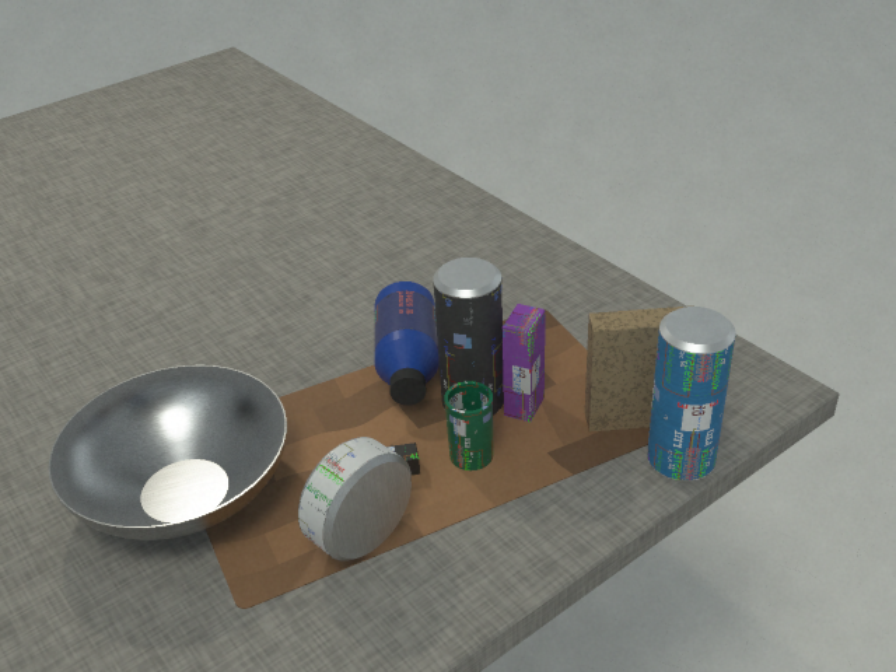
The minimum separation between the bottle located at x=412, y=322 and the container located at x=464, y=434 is 0.043 meters.
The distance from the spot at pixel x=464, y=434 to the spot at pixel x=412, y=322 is 0.134 meters.
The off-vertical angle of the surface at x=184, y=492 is 90 degrees.
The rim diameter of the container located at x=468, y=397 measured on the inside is 0.032 meters.
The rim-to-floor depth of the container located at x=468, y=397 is 0.059 meters.
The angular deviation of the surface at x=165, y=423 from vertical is 52 degrees.
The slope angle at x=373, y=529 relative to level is 90 degrees.
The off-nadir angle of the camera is 52 degrees.
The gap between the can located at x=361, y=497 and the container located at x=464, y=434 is 0.057 meters.
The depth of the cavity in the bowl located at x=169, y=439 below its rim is 0.055 meters.
